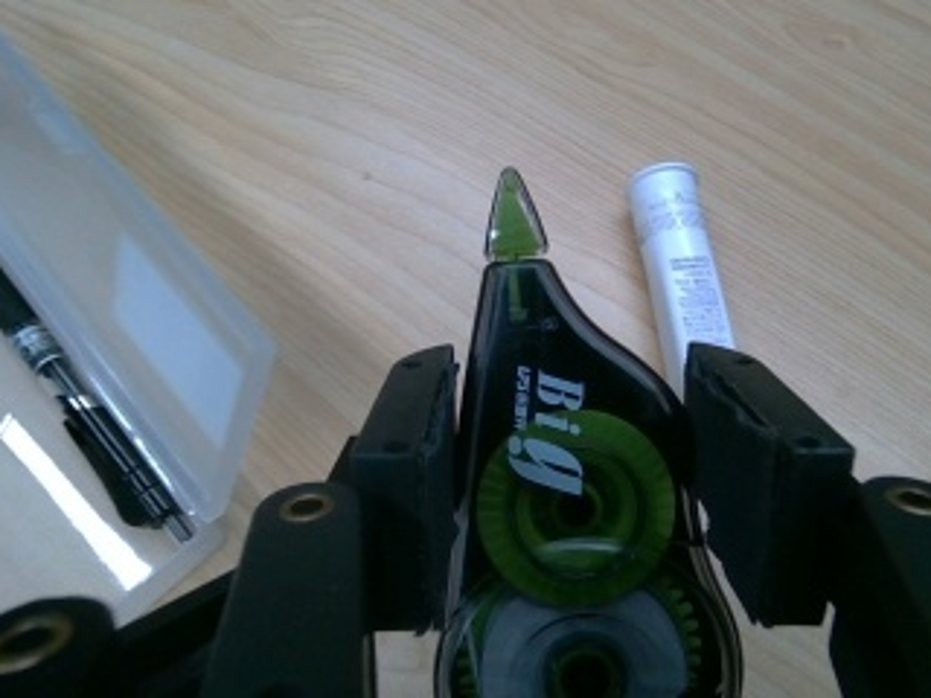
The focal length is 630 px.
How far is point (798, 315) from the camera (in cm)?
22.6
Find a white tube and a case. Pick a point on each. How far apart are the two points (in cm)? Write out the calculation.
White tube: at (679, 254), depth ≈ 20.7 cm
Case: at (120, 292), depth ≈ 22.2 cm
Gap across the image ≈ 19.3 cm
Depth gap = 22.2 - 20.7 = 1.5 cm
Total distance = sqrt(gap across the image^2 + depth gap^2) = sqrt(19.3^2 + 1.5^2) = 19.4 cm
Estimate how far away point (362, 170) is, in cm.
24.5
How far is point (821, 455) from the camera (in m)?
0.069
